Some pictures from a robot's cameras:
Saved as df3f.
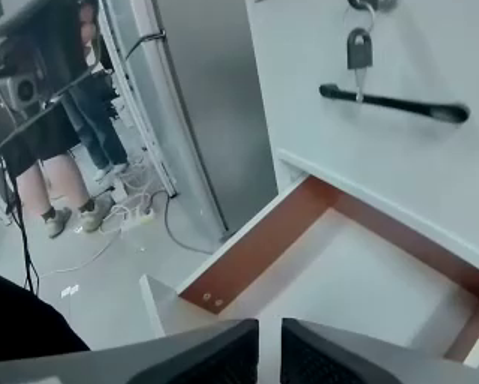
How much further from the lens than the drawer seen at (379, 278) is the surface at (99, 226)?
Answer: roughly 38.1 inches
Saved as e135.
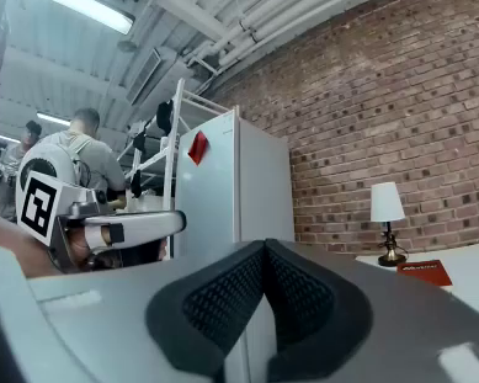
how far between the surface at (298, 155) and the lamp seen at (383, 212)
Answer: roughly 27.8 inches
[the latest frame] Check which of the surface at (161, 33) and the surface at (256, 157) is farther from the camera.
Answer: the surface at (161, 33)
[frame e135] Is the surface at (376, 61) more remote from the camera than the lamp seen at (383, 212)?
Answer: yes
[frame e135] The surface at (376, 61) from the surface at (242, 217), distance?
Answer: roughly 50.2 inches
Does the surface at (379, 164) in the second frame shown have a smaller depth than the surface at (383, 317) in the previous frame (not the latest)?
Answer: no
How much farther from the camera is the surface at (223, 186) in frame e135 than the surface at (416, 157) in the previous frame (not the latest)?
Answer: 28.6 inches
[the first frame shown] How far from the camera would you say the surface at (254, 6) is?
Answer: roughly 8.3 inches
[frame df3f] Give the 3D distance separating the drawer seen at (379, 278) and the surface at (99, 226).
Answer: roughly 54.6 inches
